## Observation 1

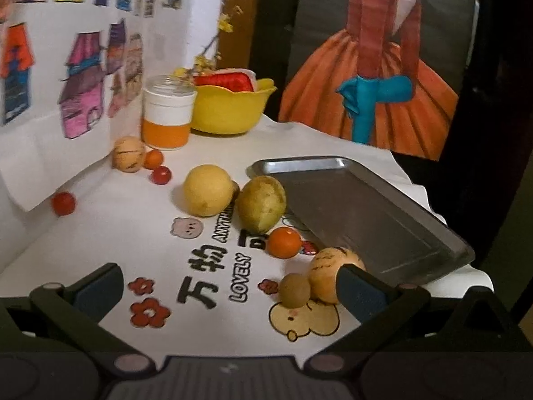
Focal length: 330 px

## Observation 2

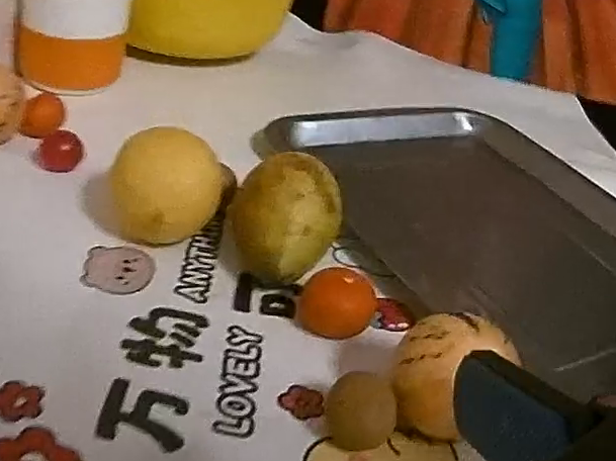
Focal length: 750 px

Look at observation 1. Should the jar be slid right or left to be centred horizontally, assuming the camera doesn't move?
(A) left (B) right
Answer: (B)
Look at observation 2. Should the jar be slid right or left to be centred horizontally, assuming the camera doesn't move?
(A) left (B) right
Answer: (B)
